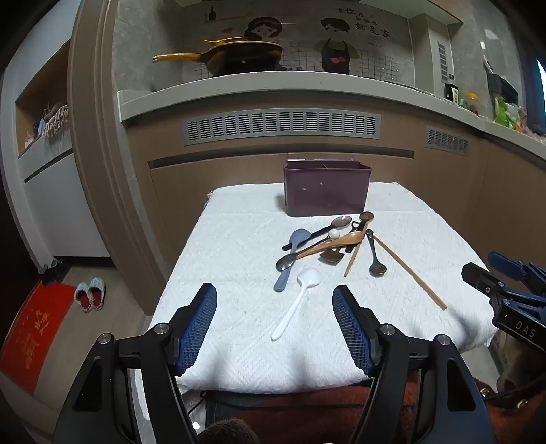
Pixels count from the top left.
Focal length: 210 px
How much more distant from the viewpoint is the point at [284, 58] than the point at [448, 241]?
0.485 meters
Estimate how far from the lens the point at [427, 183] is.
0.613 meters
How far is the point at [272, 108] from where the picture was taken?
0.497 meters
